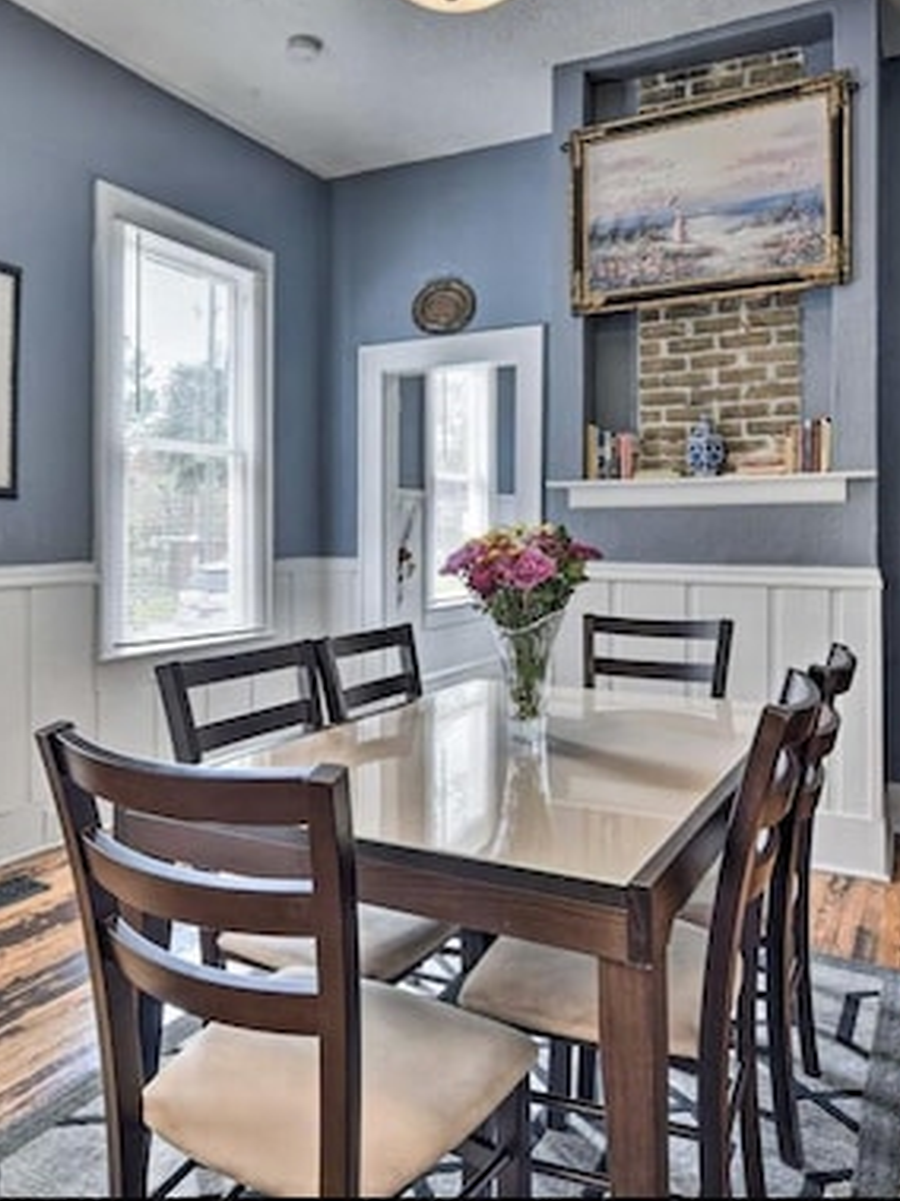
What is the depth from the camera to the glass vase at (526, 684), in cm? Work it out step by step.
Edge pixels: (548, 614), (531, 756)
Actual span across the line of sight ≈ 30.6 cm
Span in pixels = √((548 − 531)² + (756 − 614)²) = 143 px
Focal length ≈ 950 px
Distance from the camera = focal length × actual span / span in pixels = 950 × 30.6 / 143 = 203.3 cm
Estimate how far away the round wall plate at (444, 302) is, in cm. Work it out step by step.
Edge pixels: (411, 305), (477, 305)
Actual span across the line of sight ≈ 33.1 cm
Span in pixels = 477 − 411 = 66 px
Distance from the camera = focal length × actual span / span in pixels = 950 × 33.1 / 66 = 476.4 cm
